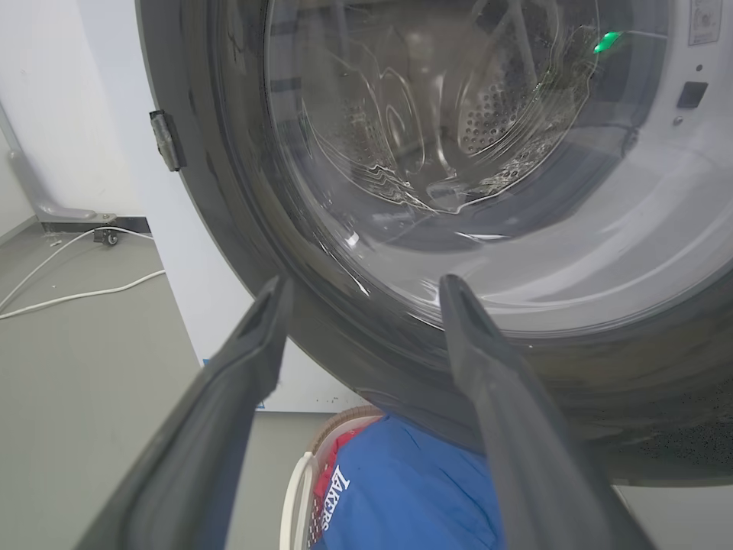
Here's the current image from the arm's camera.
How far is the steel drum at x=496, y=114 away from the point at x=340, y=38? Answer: approximately 16.0 cm
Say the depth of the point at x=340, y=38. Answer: approximately 31.0 cm
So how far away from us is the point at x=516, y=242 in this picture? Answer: approximately 40.2 cm
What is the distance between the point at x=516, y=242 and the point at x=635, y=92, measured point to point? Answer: approximately 17.1 cm
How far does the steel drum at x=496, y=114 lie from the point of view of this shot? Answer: approximately 35.1 cm
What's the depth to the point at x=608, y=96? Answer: approximately 31.6 cm
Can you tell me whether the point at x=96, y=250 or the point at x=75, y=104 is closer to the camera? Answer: the point at x=75, y=104
